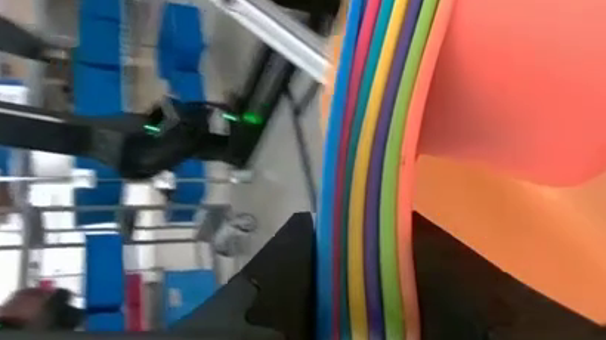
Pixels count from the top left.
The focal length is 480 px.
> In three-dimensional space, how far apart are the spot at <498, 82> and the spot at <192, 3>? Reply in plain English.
Looks like 353.7cm.
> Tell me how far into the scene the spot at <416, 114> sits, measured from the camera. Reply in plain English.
About 9.6cm from the camera.
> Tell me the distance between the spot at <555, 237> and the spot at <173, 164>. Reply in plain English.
41.8cm
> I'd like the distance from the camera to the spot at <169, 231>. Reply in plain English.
330.7cm, roughly.
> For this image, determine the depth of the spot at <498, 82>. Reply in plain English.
Roughly 10.9cm from the viewpoint.
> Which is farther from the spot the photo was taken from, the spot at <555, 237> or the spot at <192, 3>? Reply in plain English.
The spot at <192, 3> is the more distant one.
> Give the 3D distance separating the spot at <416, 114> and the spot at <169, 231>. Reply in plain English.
Roughly 337.5cm in a straight line.
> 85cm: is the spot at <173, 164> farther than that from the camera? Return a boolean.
False
